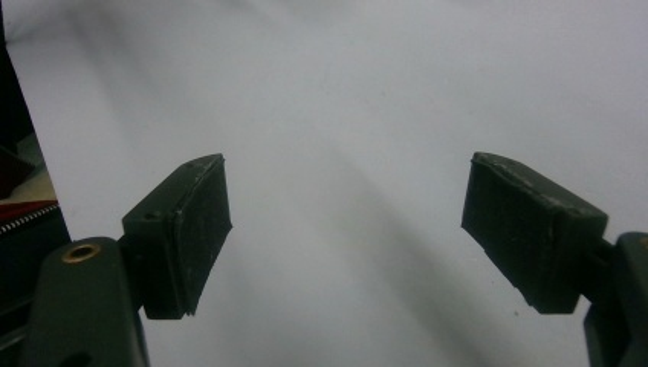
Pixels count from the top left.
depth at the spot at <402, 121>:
6.9 in
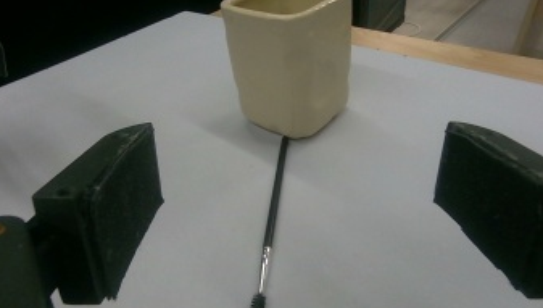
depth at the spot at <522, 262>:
2.9 in
